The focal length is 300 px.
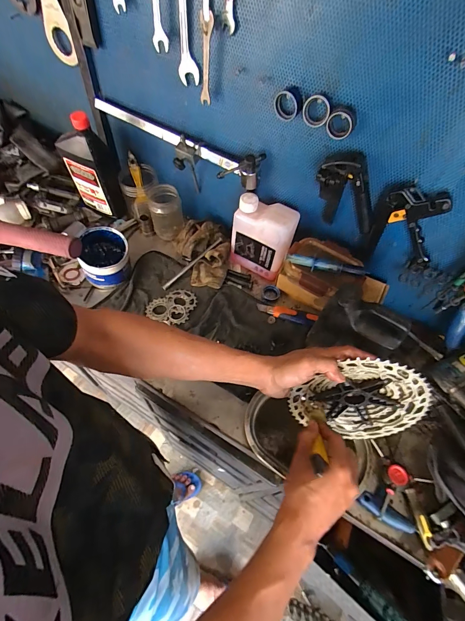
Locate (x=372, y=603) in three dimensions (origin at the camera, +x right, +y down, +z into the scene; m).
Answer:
(0.241, 0.504, 0.521)

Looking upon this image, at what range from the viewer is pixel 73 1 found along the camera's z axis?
51.0cm

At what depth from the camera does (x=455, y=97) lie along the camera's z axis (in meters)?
0.38

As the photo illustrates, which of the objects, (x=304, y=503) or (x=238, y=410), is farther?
(x=238, y=410)

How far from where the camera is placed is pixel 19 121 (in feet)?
2.62

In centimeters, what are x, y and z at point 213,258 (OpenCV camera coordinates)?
(-4.3, -11.7, 68.3)

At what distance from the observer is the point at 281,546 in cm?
33.2

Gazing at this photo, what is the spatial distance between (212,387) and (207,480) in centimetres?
84.1

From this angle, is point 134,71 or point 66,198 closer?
point 134,71

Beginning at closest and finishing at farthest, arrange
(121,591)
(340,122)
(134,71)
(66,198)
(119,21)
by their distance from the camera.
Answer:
(121,591)
(340,122)
(119,21)
(134,71)
(66,198)

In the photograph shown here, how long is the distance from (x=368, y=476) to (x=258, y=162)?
57.5 centimetres

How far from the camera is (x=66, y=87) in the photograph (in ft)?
2.24

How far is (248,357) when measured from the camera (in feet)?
1.38

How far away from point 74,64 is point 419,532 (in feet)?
3.42

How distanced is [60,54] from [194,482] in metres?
1.34

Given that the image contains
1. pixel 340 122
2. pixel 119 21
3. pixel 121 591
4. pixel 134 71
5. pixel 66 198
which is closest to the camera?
pixel 121 591

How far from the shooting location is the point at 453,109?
0.39 metres

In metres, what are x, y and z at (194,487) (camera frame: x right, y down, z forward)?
(-0.148, 0.684, 1.172)

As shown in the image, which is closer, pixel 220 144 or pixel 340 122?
pixel 340 122

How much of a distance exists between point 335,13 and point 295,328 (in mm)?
488

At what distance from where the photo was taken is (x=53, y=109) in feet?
2.54

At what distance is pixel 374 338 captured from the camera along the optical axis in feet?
1.61

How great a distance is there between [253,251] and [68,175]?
0.51 metres
